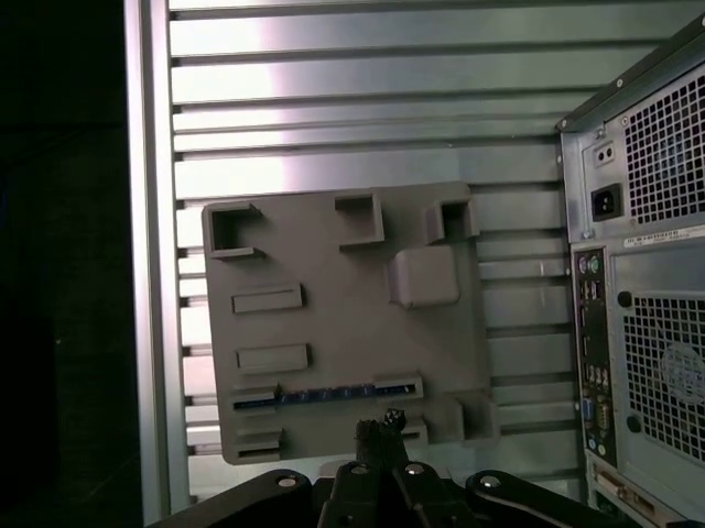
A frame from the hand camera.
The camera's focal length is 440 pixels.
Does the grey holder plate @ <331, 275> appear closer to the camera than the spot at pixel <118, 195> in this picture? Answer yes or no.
Yes.
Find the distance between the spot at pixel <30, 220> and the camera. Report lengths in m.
1.176m.
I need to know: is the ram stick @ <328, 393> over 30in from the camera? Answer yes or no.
No.
